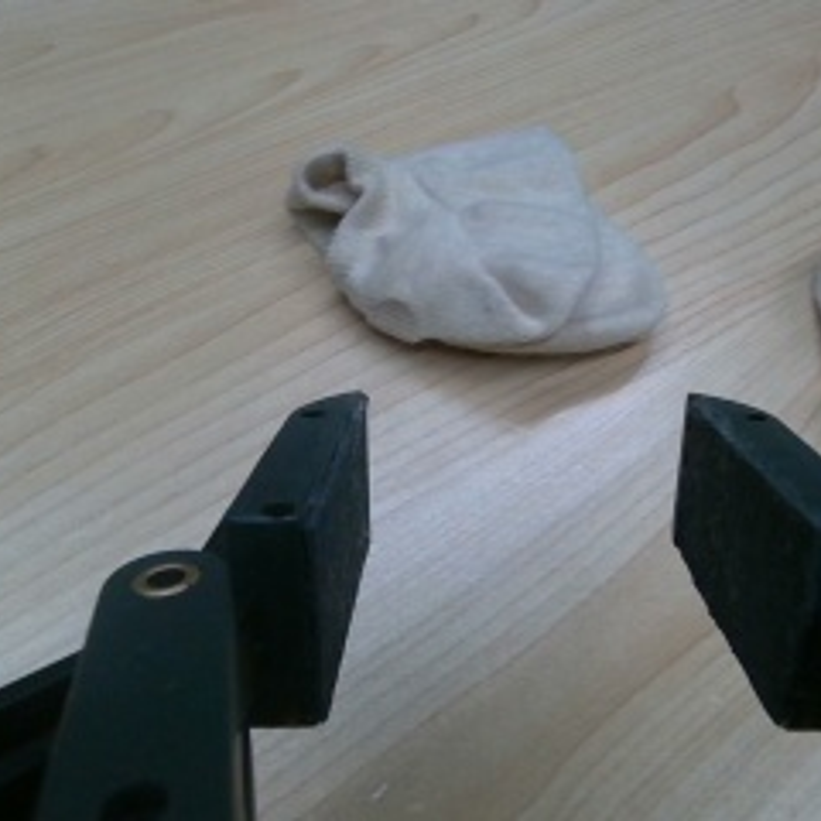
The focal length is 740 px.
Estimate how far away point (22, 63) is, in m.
0.26
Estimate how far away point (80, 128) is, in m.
0.24
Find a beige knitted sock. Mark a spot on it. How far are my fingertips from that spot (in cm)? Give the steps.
Where the fingertips would meet: pixel (522, 453), depth ≈ 11.2 cm
Beige knitted sock: pixel (484, 265), depth ≈ 17.7 cm
Ahead = object depth − fingertip depth = 17.7 − 11.2 = 6.5 cm
Right of the fingertips ≈ -0.3 cm
Down from the fingertips ≈ -4.1 cm
Straight-line distance = √(ahead² + right² + down²) = √(6.5² + (-0.3)² + (-4.1)²) = 7.7 cm
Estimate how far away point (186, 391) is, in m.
0.18
